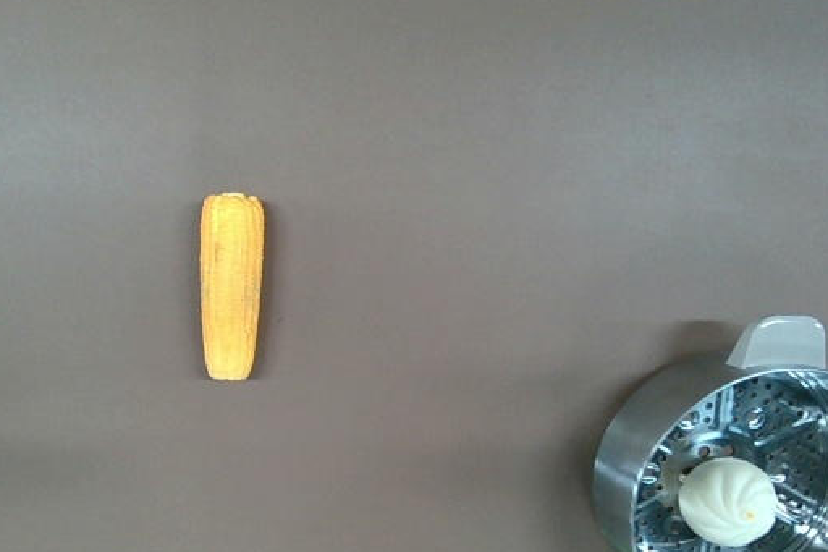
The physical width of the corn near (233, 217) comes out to 1.9 inches.
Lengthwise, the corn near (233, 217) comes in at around 6.0 inches.
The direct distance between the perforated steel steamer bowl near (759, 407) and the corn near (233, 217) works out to 19.7 inches.
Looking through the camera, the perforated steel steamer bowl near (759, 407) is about 22.3 inches away.
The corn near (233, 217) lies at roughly 19.4 inches from the camera.
